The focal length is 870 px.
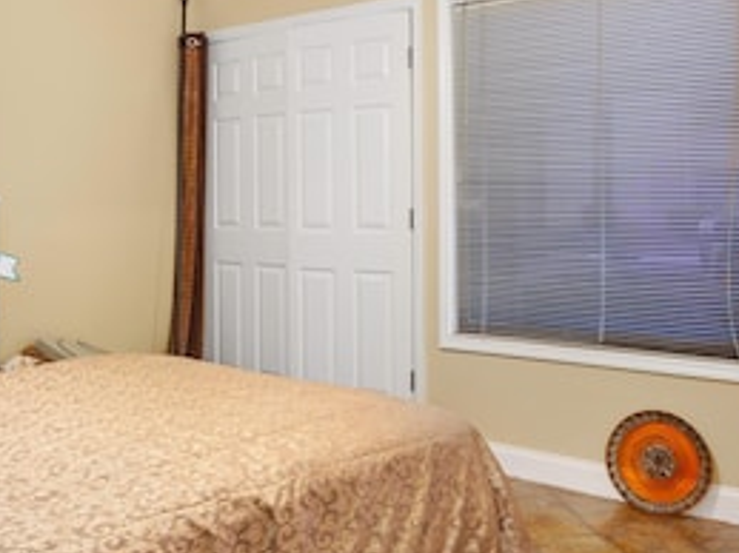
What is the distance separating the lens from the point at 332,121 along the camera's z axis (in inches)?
170

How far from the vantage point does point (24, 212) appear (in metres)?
4.10

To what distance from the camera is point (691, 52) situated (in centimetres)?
338

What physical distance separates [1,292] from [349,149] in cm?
179

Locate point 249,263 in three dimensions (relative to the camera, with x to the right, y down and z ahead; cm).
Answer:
(-67, -8, 475)

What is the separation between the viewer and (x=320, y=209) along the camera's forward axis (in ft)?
14.5

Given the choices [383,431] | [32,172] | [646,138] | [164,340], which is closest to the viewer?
[383,431]

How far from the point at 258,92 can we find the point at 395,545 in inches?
119

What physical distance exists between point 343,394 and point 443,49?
6.38 ft

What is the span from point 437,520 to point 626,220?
1.77 metres

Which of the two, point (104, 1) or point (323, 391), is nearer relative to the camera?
point (323, 391)

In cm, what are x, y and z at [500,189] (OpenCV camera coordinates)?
(57, -40, 390)

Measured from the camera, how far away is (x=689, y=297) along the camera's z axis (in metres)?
3.49

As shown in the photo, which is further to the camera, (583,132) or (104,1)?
(104,1)

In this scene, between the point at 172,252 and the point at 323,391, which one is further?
the point at 172,252

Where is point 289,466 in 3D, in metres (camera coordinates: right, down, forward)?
(-0.18, 0.41, 1.98)

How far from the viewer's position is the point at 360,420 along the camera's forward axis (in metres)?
2.35

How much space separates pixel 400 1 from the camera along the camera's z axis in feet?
13.3

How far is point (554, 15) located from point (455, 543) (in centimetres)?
230

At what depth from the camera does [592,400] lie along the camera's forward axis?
3.74 metres

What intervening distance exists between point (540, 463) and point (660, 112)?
155cm

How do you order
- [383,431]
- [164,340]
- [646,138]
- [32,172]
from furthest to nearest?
[164,340]
[32,172]
[646,138]
[383,431]

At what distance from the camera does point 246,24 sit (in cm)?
461
